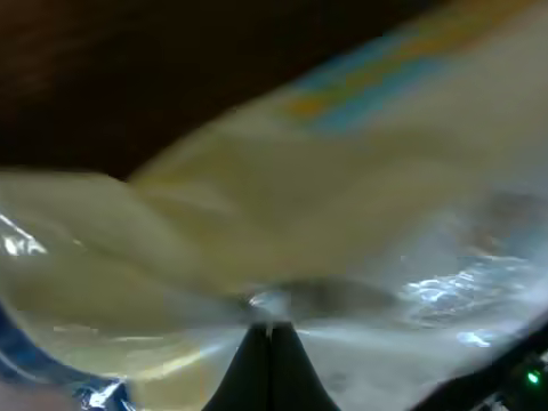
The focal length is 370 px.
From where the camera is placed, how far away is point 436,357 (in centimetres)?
29.2

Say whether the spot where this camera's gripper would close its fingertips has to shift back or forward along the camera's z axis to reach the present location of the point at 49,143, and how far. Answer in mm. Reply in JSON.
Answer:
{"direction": "back", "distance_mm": 23}

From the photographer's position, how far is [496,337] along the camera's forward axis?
1.149 feet

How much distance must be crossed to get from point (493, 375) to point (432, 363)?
0.154 m

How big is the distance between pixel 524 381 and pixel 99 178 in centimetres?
47.0

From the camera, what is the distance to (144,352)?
0.107 metres

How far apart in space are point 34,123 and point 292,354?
6.6 centimetres

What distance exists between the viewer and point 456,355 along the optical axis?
0.313 m

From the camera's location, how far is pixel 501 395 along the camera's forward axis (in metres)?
0.387

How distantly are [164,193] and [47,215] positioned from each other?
2.5cm

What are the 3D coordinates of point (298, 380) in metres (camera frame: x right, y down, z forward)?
(0.004, 0.030, 0.063)

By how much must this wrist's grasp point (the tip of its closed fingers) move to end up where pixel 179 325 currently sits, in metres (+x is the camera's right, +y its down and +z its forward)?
(-0.027, 0.001, 0.013)

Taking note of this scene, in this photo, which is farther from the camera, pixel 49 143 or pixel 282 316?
pixel 282 316

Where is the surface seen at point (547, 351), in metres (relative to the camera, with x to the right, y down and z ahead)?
(0.299, 0.159, 0.401)

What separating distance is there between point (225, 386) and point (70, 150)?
2.16 inches

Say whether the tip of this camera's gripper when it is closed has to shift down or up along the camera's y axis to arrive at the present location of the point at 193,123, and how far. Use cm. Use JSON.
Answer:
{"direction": "up", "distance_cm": 5.3}

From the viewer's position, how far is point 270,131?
9.5cm

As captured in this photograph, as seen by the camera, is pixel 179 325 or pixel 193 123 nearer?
pixel 193 123

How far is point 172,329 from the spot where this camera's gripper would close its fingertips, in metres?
0.031

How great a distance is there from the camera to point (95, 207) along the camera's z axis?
0.267 ft

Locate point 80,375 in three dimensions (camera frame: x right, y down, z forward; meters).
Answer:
(-0.053, 0.046, 0.100)

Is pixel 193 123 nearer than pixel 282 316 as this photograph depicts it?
Yes

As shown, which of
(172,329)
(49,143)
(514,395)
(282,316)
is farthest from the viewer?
(514,395)

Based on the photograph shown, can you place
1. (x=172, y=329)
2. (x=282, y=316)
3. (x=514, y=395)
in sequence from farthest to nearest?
(x=514, y=395) > (x=282, y=316) > (x=172, y=329)

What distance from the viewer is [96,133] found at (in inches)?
2.97

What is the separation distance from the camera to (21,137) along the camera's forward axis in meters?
0.069
